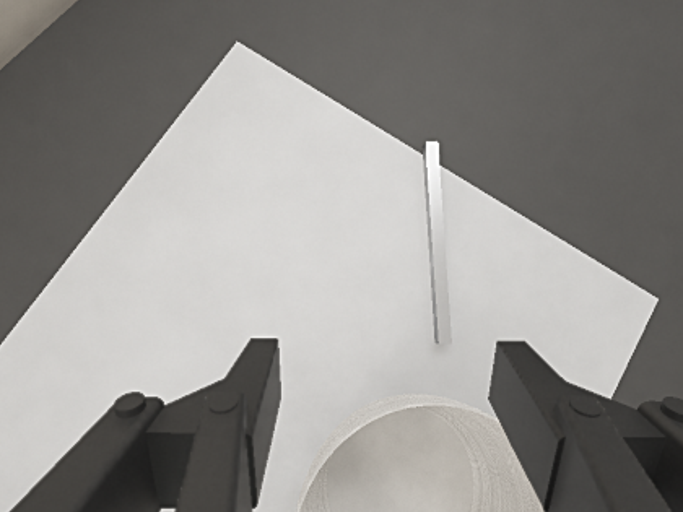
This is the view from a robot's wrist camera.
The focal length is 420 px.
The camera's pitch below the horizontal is 80 deg.
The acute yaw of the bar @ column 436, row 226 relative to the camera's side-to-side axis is 88 deg.
